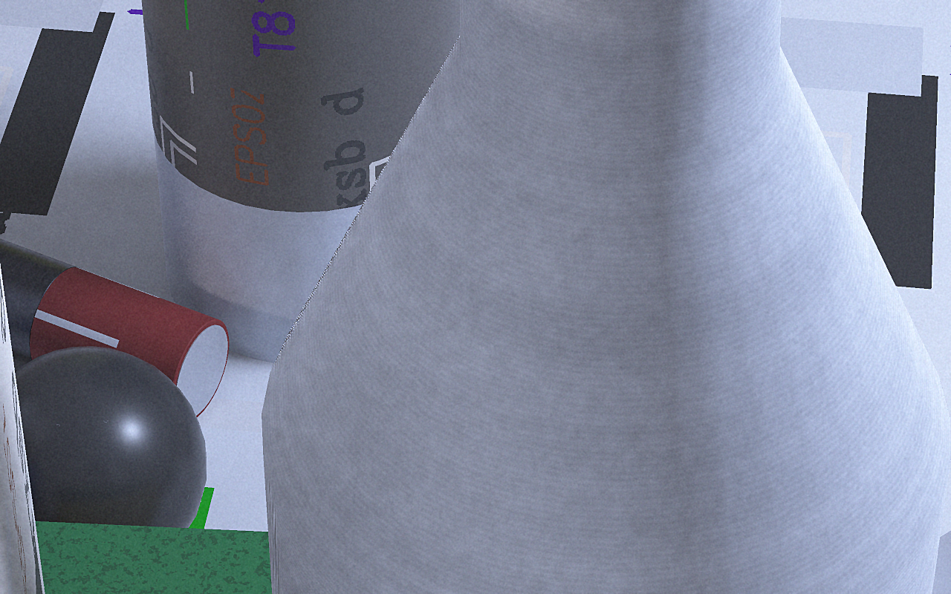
Prompt: Distance of the surface at 20,251 from the lens in mm?
Response: ~625 mm.

Prompt: From the camera's point of view, is the ball near 109,440 or the surface at 876,222 farther away?
Response: The surface at 876,222.

Prompt: Distance of the surface at 239,592 from the lens in mm?
Response: ~533 mm.

Prompt: How far away from the viewer does the surface at 376,160 sit in mm?
Response: ~599 mm.

Prompt: depth from camera for the surface at 151,307
Give it in mm.
Response: ~613 mm.

